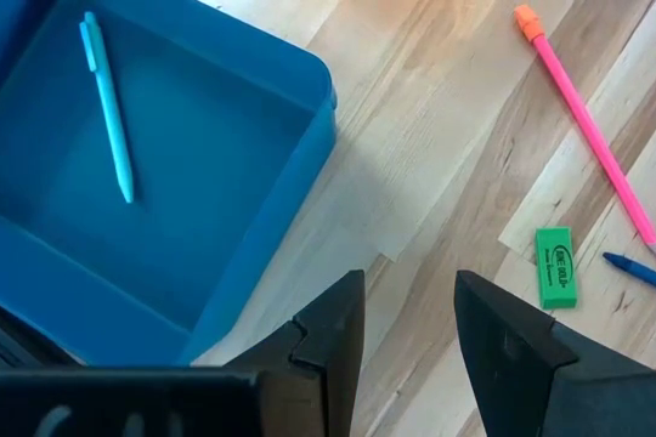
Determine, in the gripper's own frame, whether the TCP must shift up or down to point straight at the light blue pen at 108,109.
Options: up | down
up
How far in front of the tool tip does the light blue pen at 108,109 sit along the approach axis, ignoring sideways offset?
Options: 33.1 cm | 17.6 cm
17.6 cm
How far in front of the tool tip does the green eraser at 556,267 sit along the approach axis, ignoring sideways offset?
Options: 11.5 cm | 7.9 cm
11.5 cm
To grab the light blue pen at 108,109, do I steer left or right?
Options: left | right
left
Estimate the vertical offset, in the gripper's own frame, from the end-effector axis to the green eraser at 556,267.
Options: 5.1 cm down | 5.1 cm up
5.1 cm down
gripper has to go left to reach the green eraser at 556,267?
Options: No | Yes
No
